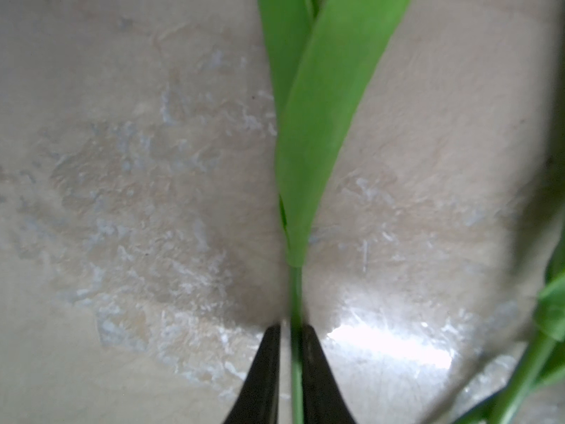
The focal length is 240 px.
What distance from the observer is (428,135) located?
7.4 cm

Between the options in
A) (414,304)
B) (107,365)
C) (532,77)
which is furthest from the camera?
(107,365)

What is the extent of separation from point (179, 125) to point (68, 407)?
0.14 m

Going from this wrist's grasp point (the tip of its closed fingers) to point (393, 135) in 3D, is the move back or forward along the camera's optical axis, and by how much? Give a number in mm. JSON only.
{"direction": "back", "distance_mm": 20}

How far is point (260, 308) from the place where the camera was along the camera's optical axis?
9.6 centimetres

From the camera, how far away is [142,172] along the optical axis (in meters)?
0.09

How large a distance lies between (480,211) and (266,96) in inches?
3.13

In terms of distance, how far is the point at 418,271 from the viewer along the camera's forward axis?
0.09 metres

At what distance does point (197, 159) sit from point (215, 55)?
0.105 ft

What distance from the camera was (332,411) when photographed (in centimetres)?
6.1

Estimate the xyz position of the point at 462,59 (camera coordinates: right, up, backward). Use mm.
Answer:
(53, 42, -67)

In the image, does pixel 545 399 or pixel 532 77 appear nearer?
pixel 532 77

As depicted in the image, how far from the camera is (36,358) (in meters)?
0.12

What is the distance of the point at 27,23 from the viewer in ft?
0.26

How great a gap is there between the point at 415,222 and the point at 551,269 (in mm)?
40

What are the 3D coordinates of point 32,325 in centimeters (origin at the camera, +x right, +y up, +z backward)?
(-11.2, -4.7, -11.1)

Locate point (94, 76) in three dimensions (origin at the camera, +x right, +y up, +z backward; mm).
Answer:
(-63, 43, -81)

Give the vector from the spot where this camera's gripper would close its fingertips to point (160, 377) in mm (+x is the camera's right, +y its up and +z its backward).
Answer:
(-57, -22, -15)

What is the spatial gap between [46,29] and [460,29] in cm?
13.0

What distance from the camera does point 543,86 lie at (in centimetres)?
6.7

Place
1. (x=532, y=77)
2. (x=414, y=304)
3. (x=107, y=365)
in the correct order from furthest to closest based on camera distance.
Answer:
(x=107, y=365) → (x=414, y=304) → (x=532, y=77)

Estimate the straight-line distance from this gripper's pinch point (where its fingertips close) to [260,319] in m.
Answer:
0.01

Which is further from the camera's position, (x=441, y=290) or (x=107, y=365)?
(x=107, y=365)

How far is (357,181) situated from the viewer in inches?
3.15

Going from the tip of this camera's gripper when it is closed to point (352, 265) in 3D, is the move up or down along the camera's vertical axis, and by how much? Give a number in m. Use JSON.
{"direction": "up", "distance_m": 0.030}

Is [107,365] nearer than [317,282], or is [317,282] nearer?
[317,282]

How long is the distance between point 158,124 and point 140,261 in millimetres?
50
